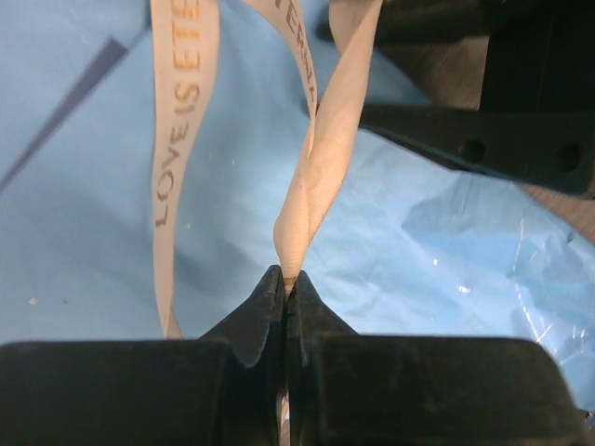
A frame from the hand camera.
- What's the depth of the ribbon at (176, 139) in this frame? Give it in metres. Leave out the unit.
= 0.157
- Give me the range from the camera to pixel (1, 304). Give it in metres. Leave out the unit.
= 0.148
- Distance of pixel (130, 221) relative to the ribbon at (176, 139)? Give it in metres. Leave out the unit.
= 0.037
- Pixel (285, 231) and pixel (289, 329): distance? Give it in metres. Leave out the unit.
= 0.046
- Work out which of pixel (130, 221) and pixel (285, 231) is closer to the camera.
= pixel (285, 231)
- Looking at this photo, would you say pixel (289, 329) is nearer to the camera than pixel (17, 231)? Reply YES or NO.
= YES
